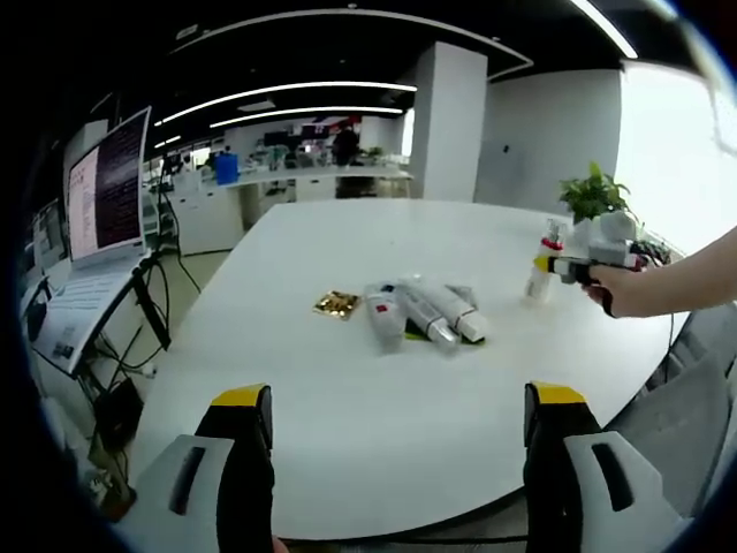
> Which is nearer to us in this shot, the spot at pixel (252, 133) or the spot at pixel (480, 247)?
The spot at pixel (480, 247).
> What depth does the camera see the spot at pixel (408, 255) at? No need to be exact.
573 mm.
> The spot at pixel (356, 270) is how far from the camera? No need to be exact.
493 mm.
> Which is nearer to the camera, would you say: the spot at pixel (227, 282) or the spot at pixel (282, 134)?
The spot at pixel (227, 282).
